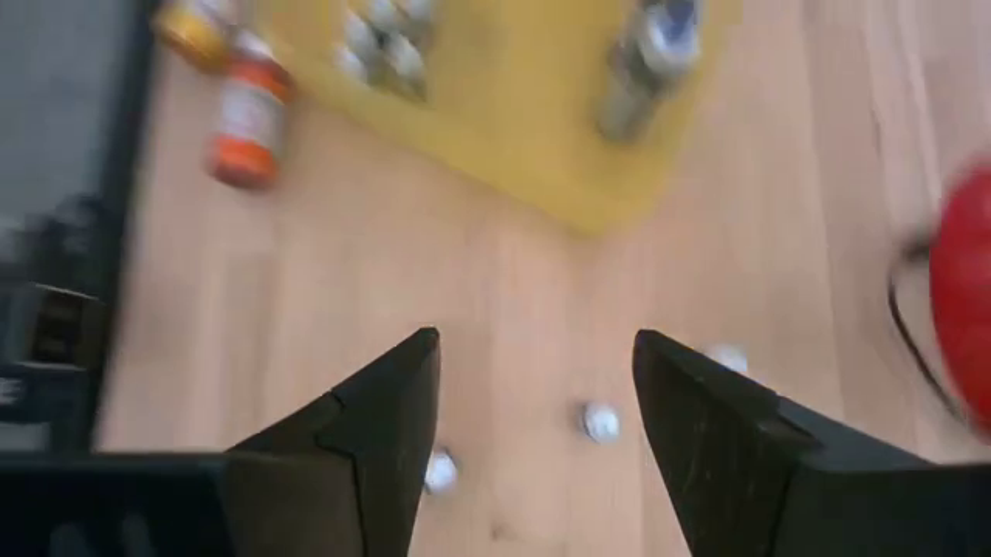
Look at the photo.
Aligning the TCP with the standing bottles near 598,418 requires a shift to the right.
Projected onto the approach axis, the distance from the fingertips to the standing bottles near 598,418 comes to 14 cm.
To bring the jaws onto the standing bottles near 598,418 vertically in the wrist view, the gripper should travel 12 cm down.
